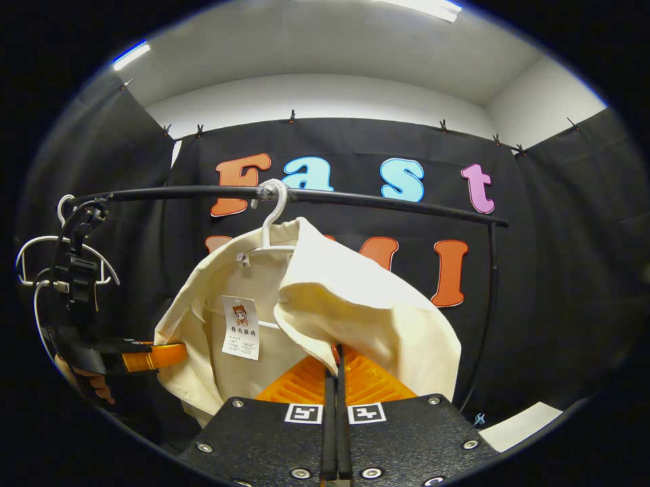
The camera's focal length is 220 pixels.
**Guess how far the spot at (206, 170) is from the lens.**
That's 0.912 meters.

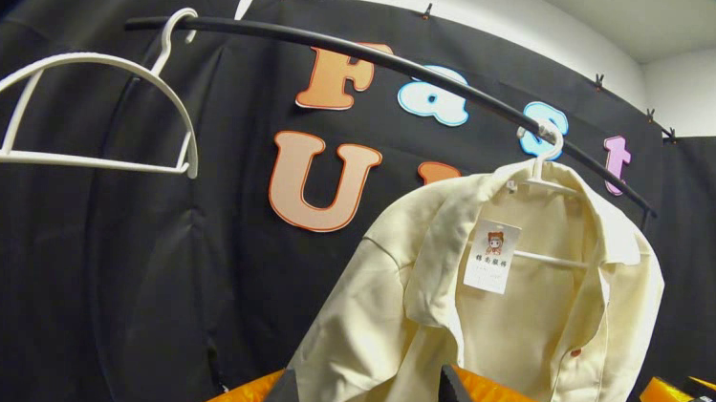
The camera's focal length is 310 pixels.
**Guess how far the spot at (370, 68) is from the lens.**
That's 0.966 meters.

